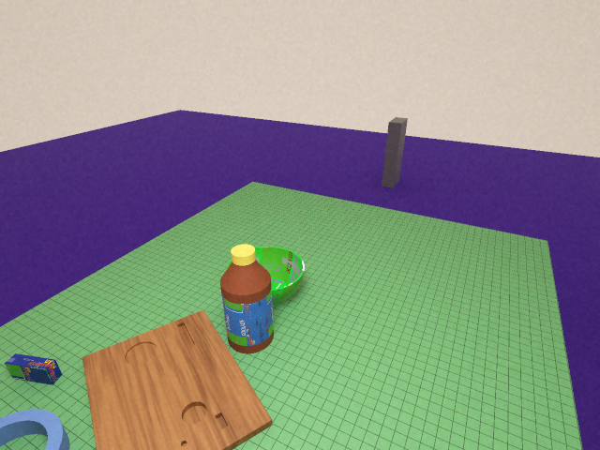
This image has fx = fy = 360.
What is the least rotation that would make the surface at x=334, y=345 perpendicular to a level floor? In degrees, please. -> 90 deg
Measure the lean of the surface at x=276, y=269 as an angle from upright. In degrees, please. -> 35 deg
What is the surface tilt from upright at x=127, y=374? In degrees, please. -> 90 deg
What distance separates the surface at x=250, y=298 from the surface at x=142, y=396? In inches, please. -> 7 inches
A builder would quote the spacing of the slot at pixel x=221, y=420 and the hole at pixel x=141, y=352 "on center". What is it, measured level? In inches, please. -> 6 inches
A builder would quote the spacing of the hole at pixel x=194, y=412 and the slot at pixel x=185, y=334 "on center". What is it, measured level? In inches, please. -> 5 inches
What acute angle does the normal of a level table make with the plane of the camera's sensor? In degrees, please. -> 28 deg
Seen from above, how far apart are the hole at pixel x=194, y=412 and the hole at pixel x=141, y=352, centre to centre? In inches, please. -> 5 inches
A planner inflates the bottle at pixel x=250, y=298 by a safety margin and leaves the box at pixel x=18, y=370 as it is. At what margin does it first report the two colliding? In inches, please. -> 8 inches
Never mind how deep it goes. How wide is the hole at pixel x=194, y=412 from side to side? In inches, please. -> 1 inch
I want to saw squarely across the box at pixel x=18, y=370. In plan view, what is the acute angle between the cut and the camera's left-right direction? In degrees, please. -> 80 deg
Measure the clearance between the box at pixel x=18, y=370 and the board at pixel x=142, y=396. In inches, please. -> 1 inch
